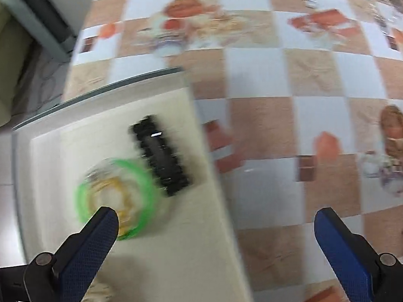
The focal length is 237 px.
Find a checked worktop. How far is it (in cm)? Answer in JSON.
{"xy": [252, 71], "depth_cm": 24.1}
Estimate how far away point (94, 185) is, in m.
0.199
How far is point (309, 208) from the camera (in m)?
0.203
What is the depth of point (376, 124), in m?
0.222
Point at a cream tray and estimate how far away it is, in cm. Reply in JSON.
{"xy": [210, 262], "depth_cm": 18.8}
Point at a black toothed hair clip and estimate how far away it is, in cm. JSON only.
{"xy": [162, 155], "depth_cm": 20.8}
